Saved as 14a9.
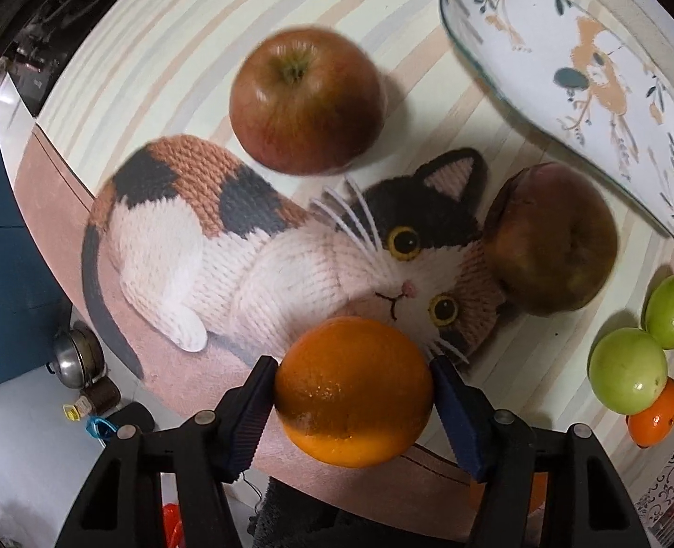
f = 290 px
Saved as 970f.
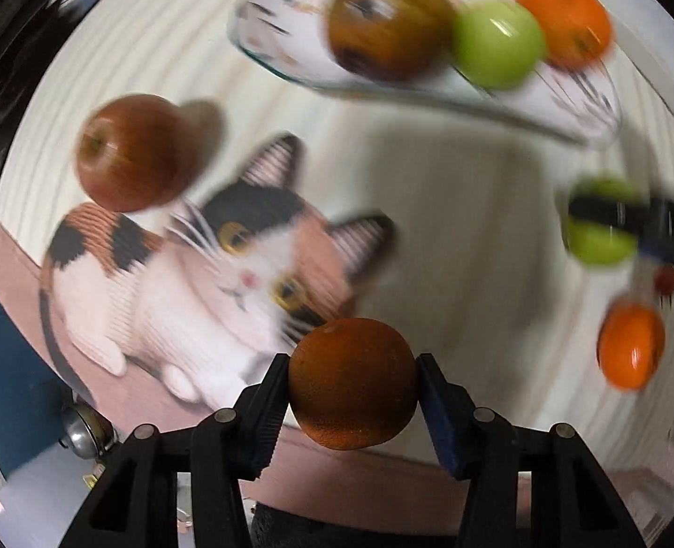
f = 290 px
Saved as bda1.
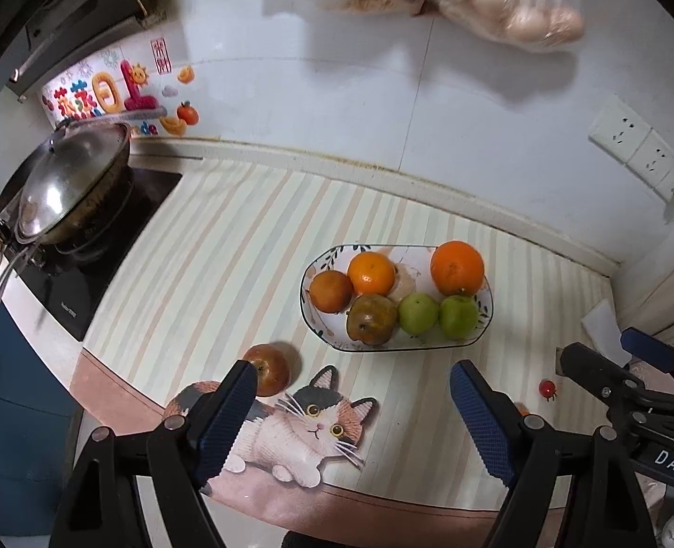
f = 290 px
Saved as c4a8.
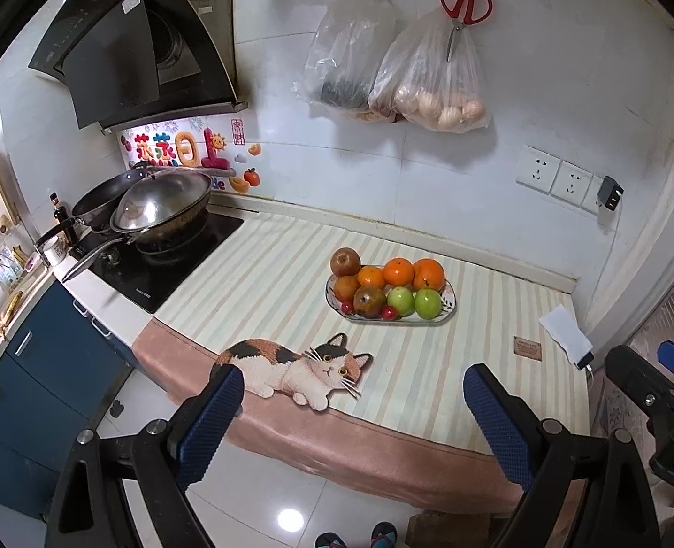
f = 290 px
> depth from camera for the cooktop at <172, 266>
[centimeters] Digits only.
70.1
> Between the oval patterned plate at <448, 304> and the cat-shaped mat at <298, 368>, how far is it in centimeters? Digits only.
33.6
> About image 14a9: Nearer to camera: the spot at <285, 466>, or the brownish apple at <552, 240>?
brownish apple at <552, 240>
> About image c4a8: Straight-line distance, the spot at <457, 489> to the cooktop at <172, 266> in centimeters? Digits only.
82.3
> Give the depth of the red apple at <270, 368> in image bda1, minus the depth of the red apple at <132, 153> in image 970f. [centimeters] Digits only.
20.7
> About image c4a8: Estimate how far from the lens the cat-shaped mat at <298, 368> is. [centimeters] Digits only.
49.8
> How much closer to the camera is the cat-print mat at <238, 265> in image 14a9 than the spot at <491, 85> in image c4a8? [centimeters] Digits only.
27.6
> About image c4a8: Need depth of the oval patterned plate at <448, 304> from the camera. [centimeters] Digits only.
57.9
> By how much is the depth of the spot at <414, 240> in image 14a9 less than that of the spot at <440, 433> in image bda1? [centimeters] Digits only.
18.2
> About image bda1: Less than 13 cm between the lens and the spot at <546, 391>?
no
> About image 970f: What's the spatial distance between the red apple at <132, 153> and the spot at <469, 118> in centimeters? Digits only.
17.9
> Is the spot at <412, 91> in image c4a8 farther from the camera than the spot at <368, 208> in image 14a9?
yes
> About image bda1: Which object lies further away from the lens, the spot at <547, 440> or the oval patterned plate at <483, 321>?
oval patterned plate at <483, 321>
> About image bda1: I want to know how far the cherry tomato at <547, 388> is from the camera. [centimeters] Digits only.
32.4
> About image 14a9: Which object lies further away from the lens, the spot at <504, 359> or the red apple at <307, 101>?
spot at <504, 359>
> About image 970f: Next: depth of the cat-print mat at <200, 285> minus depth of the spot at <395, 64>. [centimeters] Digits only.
4.8
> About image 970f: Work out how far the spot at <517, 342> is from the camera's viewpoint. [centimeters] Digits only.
14.3
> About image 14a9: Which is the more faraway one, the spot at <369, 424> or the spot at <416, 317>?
spot at <416, 317>
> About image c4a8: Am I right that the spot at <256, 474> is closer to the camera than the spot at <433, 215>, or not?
no
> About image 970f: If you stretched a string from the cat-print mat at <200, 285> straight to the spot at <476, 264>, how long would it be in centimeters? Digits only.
15.1
